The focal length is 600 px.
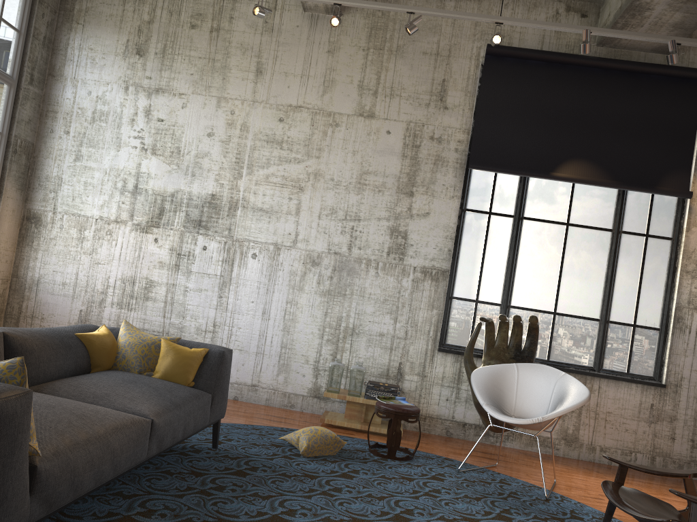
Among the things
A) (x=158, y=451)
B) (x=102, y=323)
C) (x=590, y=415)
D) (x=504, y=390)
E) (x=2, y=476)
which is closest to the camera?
(x=2, y=476)

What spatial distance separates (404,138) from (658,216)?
302 centimetres

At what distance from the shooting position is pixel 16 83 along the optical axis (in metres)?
6.92

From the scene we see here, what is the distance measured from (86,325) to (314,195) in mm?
3240

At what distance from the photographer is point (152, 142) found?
7.24 metres

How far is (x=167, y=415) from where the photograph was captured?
367cm

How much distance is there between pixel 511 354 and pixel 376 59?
372cm

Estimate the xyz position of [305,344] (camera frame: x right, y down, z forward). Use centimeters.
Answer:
(-50, 75, 699)

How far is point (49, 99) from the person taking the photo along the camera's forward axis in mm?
7361

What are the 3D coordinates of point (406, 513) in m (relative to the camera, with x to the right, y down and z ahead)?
(0.39, 1.55, 4.00)

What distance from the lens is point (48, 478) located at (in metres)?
2.45

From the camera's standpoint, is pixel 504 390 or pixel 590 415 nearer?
pixel 504 390

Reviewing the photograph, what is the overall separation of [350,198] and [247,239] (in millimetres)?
1301

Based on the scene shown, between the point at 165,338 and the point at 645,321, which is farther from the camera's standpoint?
the point at 645,321

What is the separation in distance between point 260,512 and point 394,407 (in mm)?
2050

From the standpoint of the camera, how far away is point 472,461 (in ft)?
19.0

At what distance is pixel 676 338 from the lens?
21.9ft

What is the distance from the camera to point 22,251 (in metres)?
7.29

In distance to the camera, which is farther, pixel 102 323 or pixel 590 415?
pixel 102 323

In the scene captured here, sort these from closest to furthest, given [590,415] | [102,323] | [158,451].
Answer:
[158,451], [590,415], [102,323]

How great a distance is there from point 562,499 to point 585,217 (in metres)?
3.36

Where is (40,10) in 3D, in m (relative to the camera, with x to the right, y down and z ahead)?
(-3.61, -3.17, 7.08)

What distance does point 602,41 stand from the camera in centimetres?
675
